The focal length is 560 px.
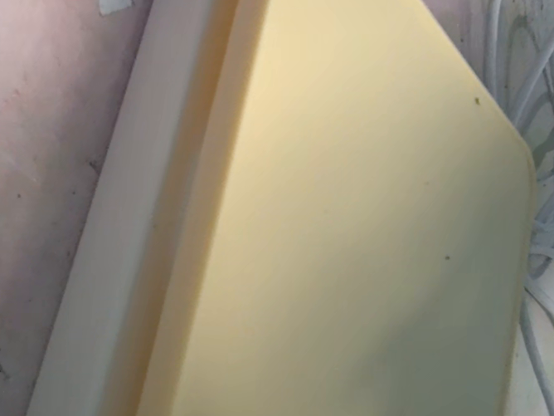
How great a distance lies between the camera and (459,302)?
0.530 feet

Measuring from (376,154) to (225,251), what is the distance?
0.162 ft

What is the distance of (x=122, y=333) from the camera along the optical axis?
0.08 meters

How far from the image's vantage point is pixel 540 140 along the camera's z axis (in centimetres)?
32.1

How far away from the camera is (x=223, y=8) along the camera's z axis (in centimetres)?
10.5

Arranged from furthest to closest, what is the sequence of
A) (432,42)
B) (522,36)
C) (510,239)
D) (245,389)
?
(522,36), (510,239), (432,42), (245,389)

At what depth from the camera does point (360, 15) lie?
12.2 cm

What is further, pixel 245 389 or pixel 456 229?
pixel 456 229

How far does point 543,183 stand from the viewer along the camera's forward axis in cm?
31.8

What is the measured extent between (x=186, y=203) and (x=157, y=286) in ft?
0.04

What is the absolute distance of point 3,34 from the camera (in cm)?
9.5

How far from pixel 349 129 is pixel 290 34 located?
0.076 feet

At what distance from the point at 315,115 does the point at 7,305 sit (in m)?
0.07

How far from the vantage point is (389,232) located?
13.3cm

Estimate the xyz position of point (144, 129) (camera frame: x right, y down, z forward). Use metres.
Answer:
(-0.025, -0.013, 0.101)

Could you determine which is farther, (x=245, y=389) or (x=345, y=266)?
(x=345, y=266)

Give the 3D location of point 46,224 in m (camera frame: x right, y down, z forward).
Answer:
(-0.043, 0.003, 0.099)

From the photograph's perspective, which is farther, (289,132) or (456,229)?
(456,229)

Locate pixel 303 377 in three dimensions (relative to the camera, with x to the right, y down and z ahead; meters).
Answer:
(0.004, 0.029, 0.104)

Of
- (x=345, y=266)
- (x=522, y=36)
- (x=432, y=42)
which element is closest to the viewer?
(x=345, y=266)

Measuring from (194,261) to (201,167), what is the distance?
1.5 cm

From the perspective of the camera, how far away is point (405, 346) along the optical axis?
5.48 inches

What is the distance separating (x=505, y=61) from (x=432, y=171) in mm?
157
